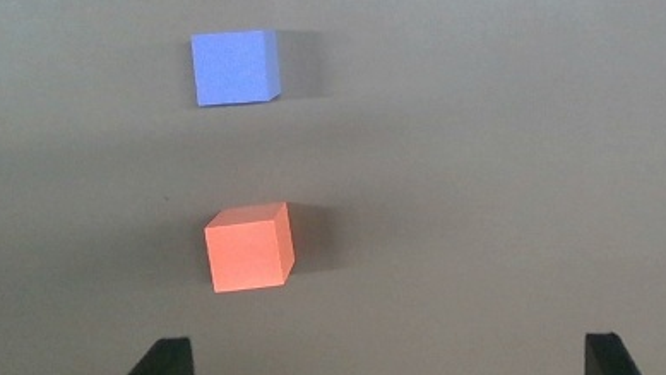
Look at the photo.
How far away along the pointing direction is the orange block from the gripper fingertips, in metres? No need to be exact. Answer in a sentence. The orange block lies ahead of the gripper tips, along the gripper axis, by 0.41 metres.
How much left-right adjustment before the fingers are lined up with the orange block, in metres? No need to be exact. Answer in a sentence. With respect to the gripper tips, the lateral displacement of the orange block is 0.15 metres to the left.
